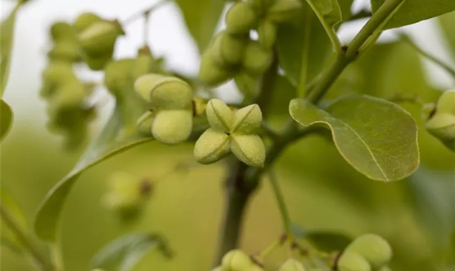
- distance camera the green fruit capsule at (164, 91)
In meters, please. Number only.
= 0.169
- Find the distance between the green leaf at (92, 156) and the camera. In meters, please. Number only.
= 0.190
